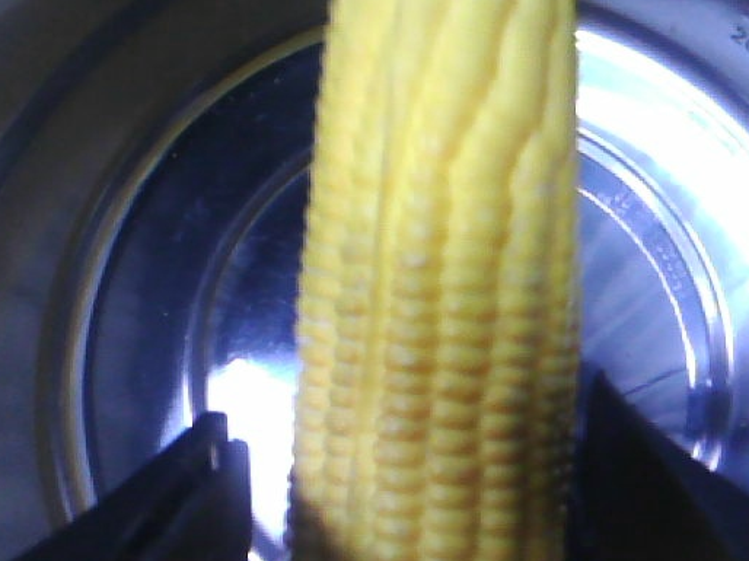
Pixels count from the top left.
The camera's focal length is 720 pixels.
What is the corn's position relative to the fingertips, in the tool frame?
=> right by 0.2 cm, up by 2.8 cm, back by 1.0 cm
